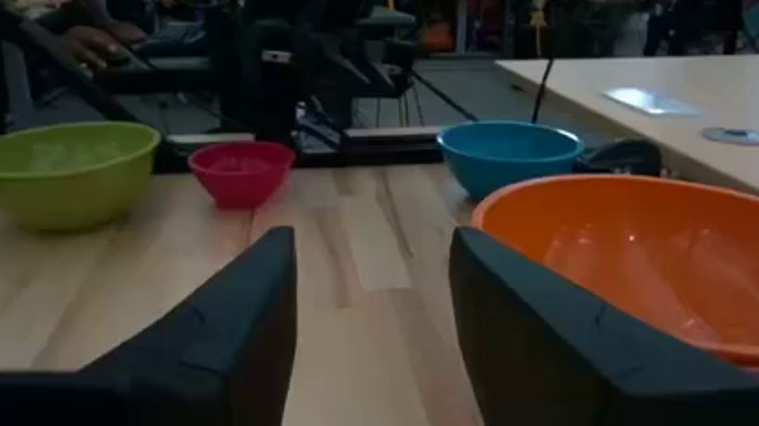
**Question:** wrist cam: the orange bowl at pixel 736,270 above or below the jaws' center line, how far
A rough figure will do. Tell me briefly.
**Answer:** 152 millimeters down.

**Question:** remaining fingertip advance to the orange bowl at pixel 736,270? A rough figure will do. Tell me briefly.
**Answer:** Approx. 238 millimeters.

**Question:** Left or right of the gripper: the orange bowl at pixel 736,270? Tell me briefly.
**Answer:** Should be right.

